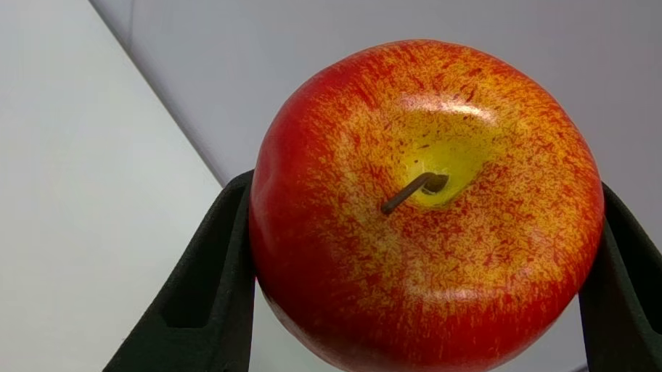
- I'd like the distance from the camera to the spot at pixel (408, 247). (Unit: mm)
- 85 mm
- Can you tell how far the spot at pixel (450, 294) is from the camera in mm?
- 80 mm
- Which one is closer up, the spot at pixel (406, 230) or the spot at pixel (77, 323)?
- The spot at pixel (406, 230)
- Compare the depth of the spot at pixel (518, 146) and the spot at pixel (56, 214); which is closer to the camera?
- The spot at pixel (518, 146)
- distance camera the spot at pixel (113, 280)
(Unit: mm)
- 297 mm
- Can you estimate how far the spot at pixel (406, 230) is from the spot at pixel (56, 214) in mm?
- 297 mm
